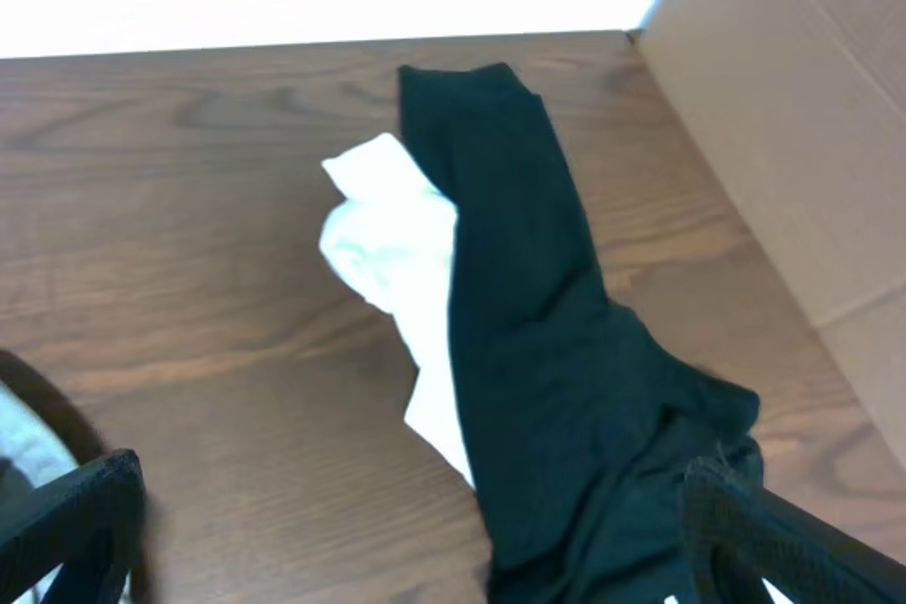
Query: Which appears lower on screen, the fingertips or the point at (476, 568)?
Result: The point at (476, 568).
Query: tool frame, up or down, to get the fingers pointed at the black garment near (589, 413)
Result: Down.
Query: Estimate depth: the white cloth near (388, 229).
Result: ~0.47 meters.
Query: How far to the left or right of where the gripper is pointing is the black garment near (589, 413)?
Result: Right: 0.13 meters.
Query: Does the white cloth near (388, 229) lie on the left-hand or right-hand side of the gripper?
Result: Left.
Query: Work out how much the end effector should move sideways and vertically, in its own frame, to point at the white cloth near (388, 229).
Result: Left: 0.02 meters / down: 0.07 meters.
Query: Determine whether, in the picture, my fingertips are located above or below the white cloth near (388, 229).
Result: Below.
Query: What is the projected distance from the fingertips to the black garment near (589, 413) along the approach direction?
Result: ~0.25 meters.
